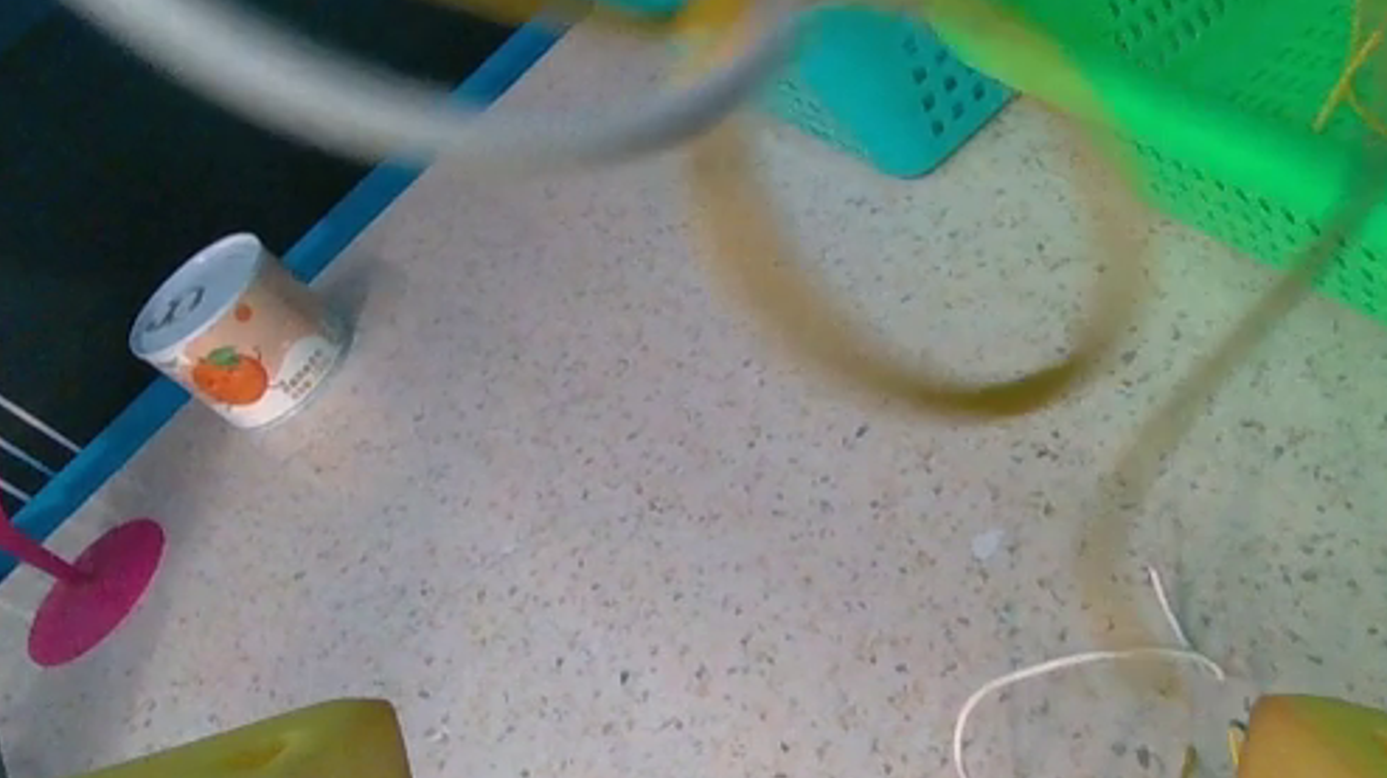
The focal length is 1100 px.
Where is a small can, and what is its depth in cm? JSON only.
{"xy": [234, 330], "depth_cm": 49.0}
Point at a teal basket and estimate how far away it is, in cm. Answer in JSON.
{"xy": [871, 82], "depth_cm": 36.8}
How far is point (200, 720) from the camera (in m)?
0.410
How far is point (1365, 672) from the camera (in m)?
0.239
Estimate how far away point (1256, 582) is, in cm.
26.2
